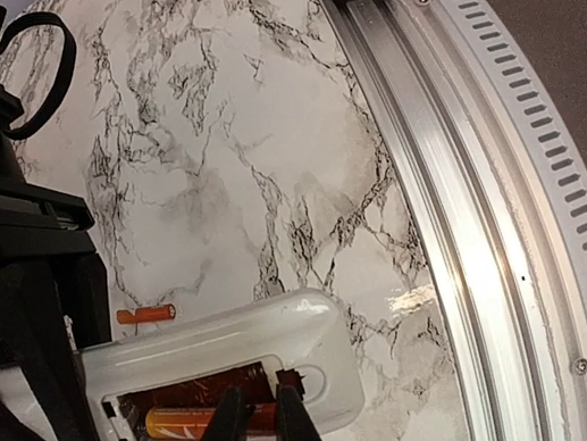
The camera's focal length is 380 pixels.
If fog creeps into the image from the bottom edge, which of the remote control at pixel <261, 337> or the aluminium rail at pixel <454, 150> is swallowed first?
Answer: The remote control
Cutting a strip off one side of this photo to lose the aluminium rail at pixel <454, 150> but keep the spare battery at pixel <144, 313>, which side should I cut, left or right?
Answer: Right
Would a camera move just long enough to touch the remote control at pixel <261, 337> be too short to touch the aluminium rail at pixel <454, 150>?
Answer: Yes
If the box drawn around the remote control at pixel <261, 337> is expanded until it covers the aluminium rail at pixel <454, 150> too, which vertical edge of the box stays where it was, the right or left one?
Answer: Left
Which piece, right or left, would the remote control at pixel <261, 337> land in if the picture were sliced top to bottom at a point between the spare battery at pixel <144, 313> and the remote control at pixel <261, 337>?
Answer: Right
